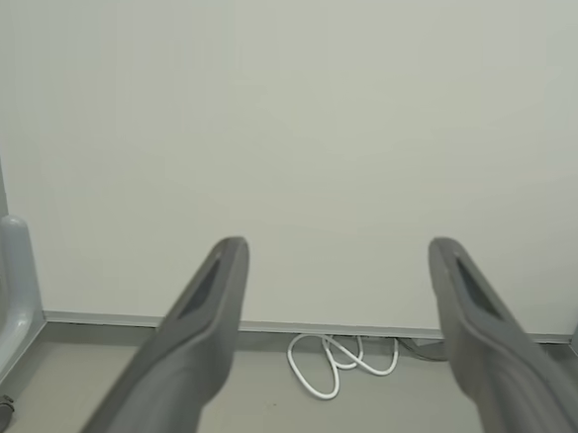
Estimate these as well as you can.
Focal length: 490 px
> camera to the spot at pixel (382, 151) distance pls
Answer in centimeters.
68.5 centimeters.
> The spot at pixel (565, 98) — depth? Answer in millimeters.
639 millimeters.
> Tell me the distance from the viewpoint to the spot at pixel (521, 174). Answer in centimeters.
69.3 centimeters.
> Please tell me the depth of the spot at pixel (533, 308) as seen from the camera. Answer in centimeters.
80.2 centimeters.
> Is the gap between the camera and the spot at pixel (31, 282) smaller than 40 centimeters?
No.
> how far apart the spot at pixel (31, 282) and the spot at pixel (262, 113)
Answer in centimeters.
44.6 centimeters.
